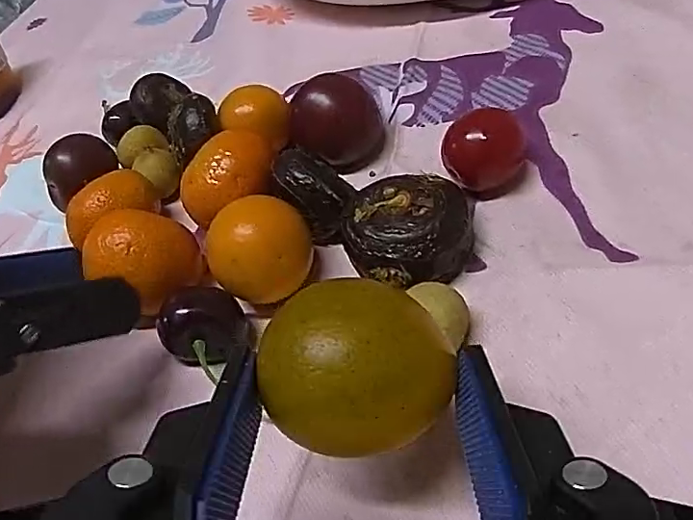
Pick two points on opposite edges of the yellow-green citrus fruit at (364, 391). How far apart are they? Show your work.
Actual size: about 3.9 cm
Opposite edges: (364, 277), (364, 457)
Size in pixels = 457 - 277 = 180 px
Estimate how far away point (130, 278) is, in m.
0.196
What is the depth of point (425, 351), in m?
0.119
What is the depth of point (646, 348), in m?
0.153
